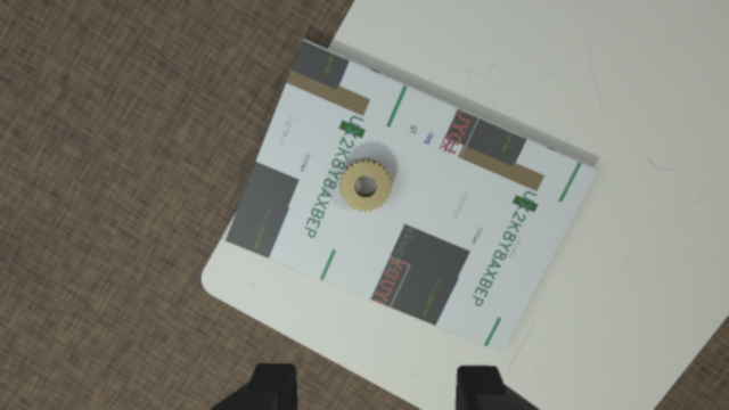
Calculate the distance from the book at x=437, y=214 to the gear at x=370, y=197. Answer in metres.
Approximately 0.048 metres
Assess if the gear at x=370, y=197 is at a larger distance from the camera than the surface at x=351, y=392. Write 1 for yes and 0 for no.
0
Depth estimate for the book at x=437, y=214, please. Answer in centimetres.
Approximately 35.2 centimetres
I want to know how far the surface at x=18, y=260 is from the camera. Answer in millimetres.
Approximately 371 millimetres
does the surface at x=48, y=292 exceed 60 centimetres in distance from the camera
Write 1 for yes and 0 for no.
0
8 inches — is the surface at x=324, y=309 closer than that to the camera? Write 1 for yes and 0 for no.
0
